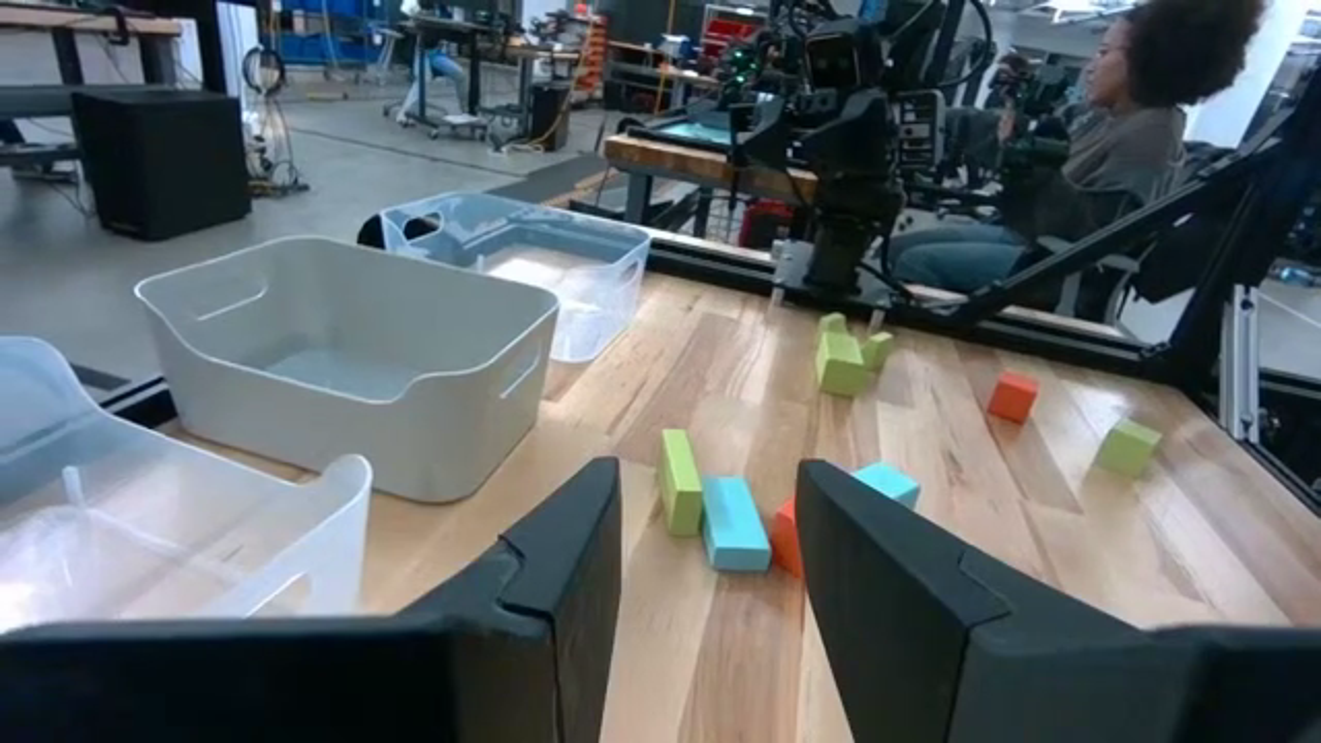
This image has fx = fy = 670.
The light blue block located at (731, 519) measures three centimetres across.
Of the red-orange block located at (1016, 389) and the light blue block located at (731, 519), nearest the camera position is the light blue block.
As the crow flies, the light blue block located at (731, 519) to the red-orange block located at (1016, 389) is thirty-two centimetres.
